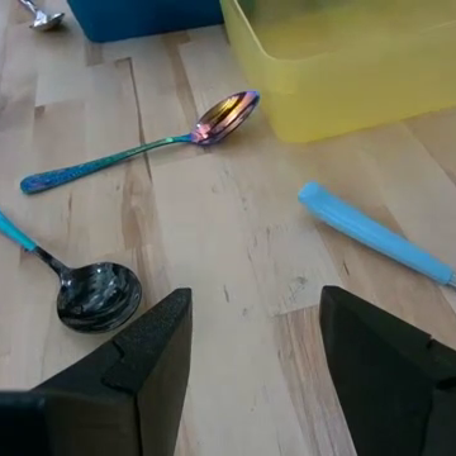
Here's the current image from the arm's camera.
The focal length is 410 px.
How far sideways must you move the gripper to be aligned with the blue-handled spoon @ (99,286)?
Options: left 7 cm | right 7 cm
Answer: left 7 cm
Up or down from the gripper's aim in the wrist cam: how far to the iridescent spoon @ (226,115)?
Options: down 3 cm | up 3 cm
Answer: up 3 cm
